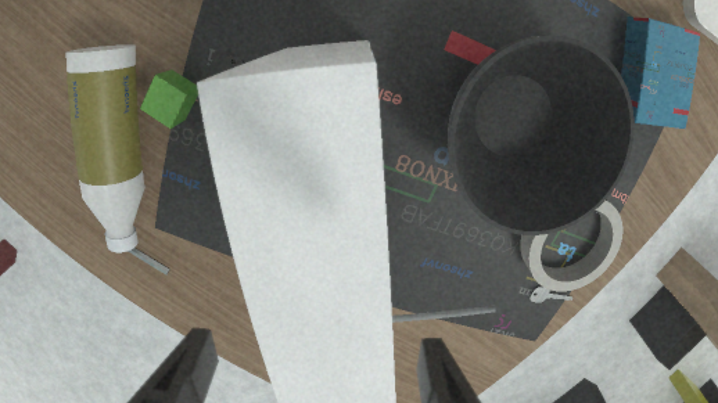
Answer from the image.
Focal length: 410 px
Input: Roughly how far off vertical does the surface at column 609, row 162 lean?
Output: ~11°.
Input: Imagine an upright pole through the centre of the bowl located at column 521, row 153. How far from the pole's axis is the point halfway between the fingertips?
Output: ~13.6cm.
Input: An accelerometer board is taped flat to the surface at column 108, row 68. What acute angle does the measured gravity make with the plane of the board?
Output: ~43°.
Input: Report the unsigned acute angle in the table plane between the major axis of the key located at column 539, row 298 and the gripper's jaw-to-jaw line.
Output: ~13°.
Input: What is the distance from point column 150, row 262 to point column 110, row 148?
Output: ~13.9cm.
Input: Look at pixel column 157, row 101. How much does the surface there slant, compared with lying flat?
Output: ~0°.
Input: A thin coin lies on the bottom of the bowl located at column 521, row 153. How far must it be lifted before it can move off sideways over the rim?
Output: ~7.0cm.
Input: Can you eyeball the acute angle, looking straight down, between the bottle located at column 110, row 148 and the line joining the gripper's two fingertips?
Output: ~87°.
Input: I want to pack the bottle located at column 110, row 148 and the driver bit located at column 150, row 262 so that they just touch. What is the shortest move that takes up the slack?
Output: ~2.0cm.
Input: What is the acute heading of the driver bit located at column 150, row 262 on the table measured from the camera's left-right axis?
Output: ~33°.
